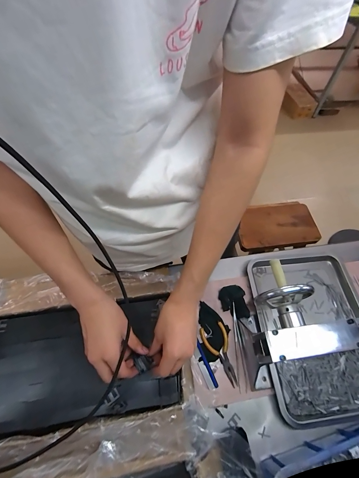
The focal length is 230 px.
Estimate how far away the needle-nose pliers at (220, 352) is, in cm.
48.0
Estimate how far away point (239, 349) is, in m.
0.492
